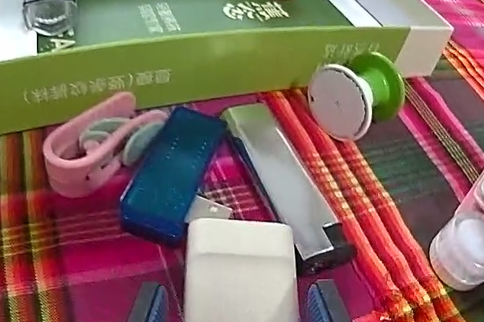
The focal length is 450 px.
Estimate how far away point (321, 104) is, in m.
0.188
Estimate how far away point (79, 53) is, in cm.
14.7
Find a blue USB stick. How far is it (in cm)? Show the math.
Position in the image: (172, 173)
Endpoints: (141, 162), (199, 186)
Size in the image = √((199 − 141)² + (186 − 162)²) = 63 px
Real size ≈ 2.1 cm
Distance from the camera = focal length × real size ÷ size in the image = 450 × 2.1 ÷ 63 = 15.0 cm
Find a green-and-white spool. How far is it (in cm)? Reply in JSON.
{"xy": [355, 97], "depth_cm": 17.1}
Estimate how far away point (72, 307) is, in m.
0.125
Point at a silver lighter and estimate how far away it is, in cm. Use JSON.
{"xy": [287, 179], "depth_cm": 16.1}
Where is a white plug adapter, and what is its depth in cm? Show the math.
Position in the image: (242, 291)
Endpoints: (182, 307), (299, 313)
Size in the image = √((299 − 182)² + (313 − 307)²) = 117 px
Real size ≈ 3.2 cm
Distance from the camera = focal length × real size ÷ size in the image = 450 × 3.2 ÷ 117 = 12.3 cm
